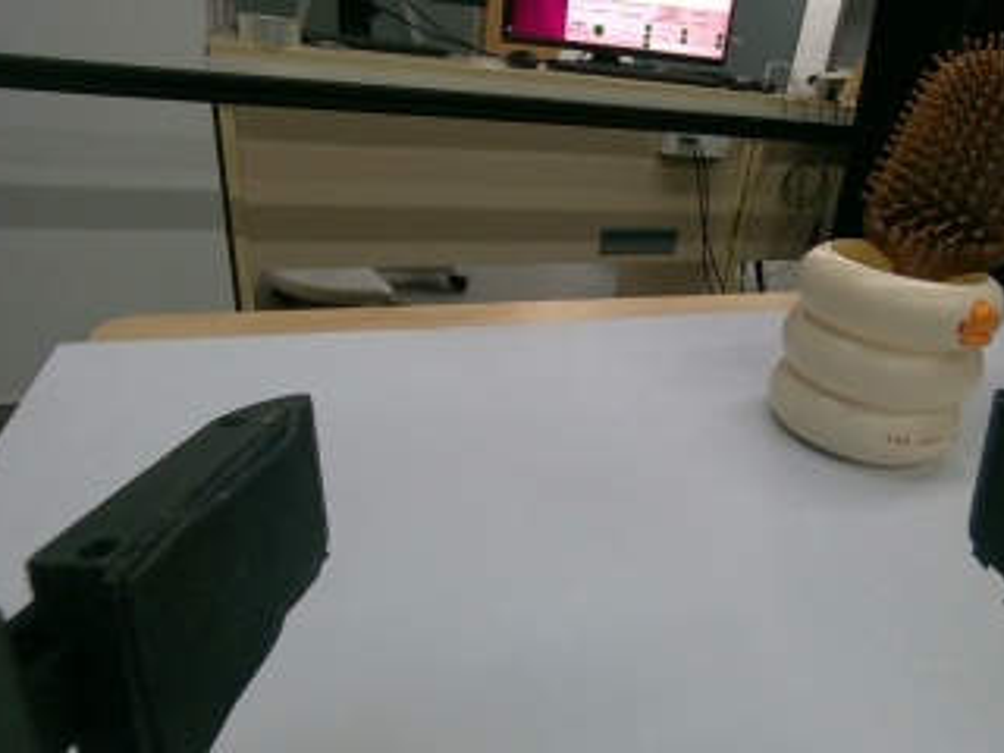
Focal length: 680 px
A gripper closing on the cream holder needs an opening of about 97 mm.
